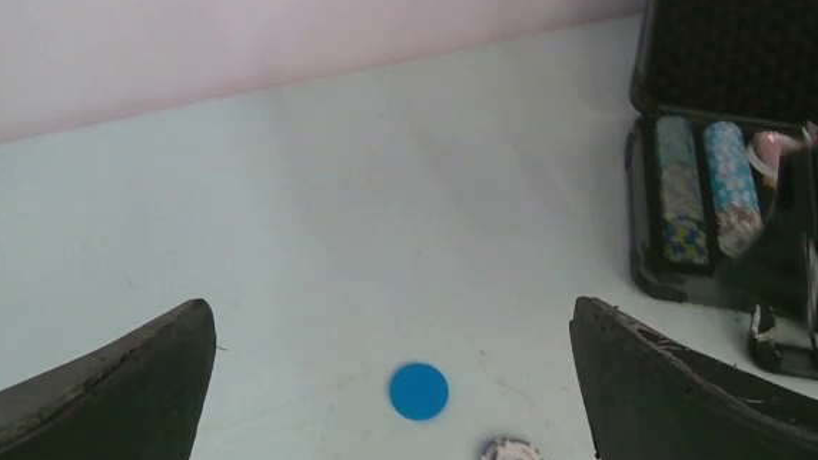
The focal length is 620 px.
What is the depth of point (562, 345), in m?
0.551
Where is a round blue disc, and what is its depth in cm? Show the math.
Pixel: (421, 390)
Edge pixels: (388, 391), (449, 391)
Size in the image = 449 - 388 = 61 px
Actual size ≈ 5.2 cm
Distance = focal length · actual size / size in the image = 620 · 5.2 / 61 = 52.9 cm
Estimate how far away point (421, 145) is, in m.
0.691
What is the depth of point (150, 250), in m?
0.601
